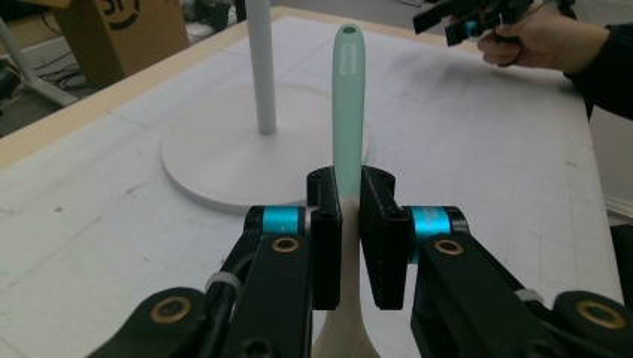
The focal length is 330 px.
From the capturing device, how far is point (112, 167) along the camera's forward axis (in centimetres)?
30.6

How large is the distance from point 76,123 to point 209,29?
211.4 cm

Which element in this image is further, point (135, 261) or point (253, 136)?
point (253, 136)

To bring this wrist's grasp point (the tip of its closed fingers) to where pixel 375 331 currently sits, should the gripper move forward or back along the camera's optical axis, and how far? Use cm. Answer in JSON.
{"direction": "forward", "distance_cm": 8.9}

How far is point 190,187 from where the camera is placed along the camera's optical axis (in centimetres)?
27.3

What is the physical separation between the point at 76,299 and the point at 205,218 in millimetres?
98

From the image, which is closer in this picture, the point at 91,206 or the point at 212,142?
the point at 91,206

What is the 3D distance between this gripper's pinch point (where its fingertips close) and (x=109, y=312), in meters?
0.19

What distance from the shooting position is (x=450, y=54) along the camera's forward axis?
20.29 inches

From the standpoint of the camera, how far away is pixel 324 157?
0.31 metres

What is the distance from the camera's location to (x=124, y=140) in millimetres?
334

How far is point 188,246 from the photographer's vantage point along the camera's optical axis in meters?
0.24

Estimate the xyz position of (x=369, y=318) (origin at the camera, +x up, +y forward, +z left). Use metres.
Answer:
(-0.090, 0.209, -0.034)

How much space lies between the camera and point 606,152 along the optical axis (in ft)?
4.65

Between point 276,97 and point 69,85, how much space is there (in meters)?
1.79

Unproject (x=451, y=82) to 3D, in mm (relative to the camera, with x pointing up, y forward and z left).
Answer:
(133, 446, -186)

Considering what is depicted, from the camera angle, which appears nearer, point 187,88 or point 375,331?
point 375,331

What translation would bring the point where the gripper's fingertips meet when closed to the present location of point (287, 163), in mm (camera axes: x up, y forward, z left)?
(22, 186, 37)

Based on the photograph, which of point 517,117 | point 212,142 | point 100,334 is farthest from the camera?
point 517,117

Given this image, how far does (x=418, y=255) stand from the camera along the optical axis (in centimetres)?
7.1

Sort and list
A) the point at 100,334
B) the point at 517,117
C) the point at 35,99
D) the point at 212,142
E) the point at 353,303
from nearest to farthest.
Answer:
the point at 353,303 → the point at 100,334 → the point at 212,142 → the point at 517,117 → the point at 35,99

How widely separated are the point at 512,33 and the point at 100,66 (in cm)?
172.0

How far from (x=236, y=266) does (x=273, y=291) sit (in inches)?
0.66

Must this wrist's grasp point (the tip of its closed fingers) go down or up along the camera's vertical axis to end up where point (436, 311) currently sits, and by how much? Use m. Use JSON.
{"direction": "down", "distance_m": 0.020}

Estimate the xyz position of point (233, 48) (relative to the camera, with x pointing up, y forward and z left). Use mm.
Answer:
(206, 508, 130)

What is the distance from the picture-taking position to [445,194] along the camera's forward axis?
0.29 meters

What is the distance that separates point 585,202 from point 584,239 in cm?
4.9
